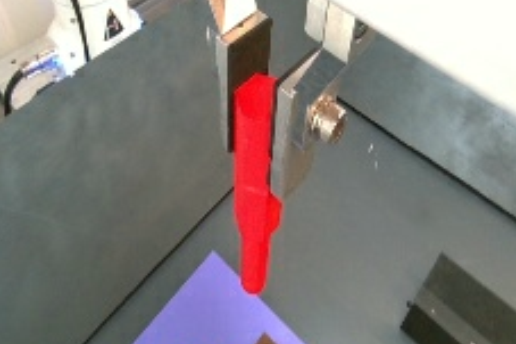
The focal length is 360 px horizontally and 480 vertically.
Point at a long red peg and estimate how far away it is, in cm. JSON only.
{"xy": [258, 213], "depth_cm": 16.7}
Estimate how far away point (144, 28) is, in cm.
46.6
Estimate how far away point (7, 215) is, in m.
0.38
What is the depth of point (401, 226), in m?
0.52
